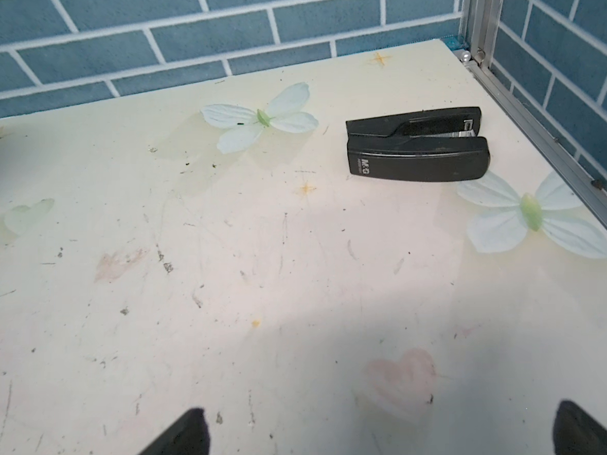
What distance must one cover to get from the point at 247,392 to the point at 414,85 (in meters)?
0.29

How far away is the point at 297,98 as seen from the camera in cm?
34.7

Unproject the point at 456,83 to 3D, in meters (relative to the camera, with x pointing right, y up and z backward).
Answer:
(0.151, 0.133, -0.318)

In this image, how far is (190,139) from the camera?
336 millimetres

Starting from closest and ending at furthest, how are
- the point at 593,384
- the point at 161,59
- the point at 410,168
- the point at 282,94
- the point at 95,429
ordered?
the point at 593,384
the point at 95,429
the point at 410,168
the point at 282,94
the point at 161,59

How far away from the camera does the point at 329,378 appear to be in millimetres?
178

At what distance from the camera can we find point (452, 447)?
0.15 m

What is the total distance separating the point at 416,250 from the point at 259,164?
14.8cm

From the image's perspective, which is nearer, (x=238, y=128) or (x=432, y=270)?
(x=432, y=270)

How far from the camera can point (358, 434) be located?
0.16 m

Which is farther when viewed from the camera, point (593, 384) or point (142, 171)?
point (142, 171)

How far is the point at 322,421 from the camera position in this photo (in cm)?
16.7

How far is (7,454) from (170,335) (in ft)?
0.26

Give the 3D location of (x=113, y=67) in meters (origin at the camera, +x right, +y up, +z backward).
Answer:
(-0.196, 0.160, -0.420)

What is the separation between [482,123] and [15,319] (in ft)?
1.14

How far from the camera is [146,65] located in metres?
0.42

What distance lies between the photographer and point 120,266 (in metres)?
0.26

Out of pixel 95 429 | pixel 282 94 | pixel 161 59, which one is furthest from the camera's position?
pixel 161 59

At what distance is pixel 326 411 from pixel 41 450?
13.5cm

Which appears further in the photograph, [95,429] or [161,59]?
[161,59]

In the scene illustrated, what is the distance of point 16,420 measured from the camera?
206 millimetres

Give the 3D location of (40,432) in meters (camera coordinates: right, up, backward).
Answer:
(-0.123, -0.092, -0.198)
